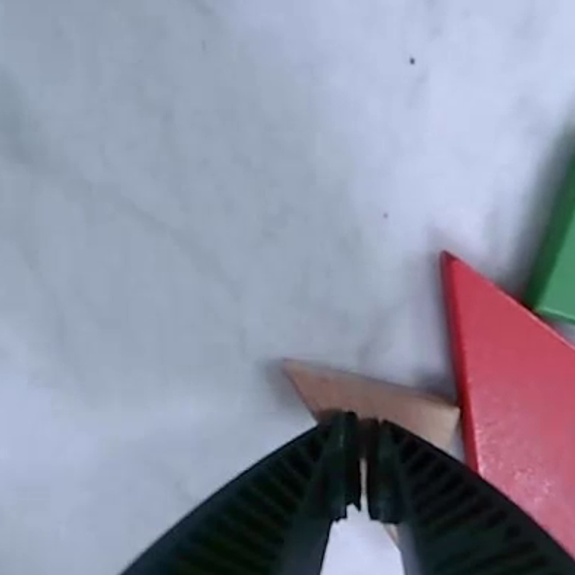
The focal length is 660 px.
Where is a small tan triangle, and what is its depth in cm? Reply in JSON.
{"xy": [329, 392], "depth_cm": 12.4}
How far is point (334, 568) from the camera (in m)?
0.140
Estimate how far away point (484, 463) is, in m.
0.127
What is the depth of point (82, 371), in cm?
12.4
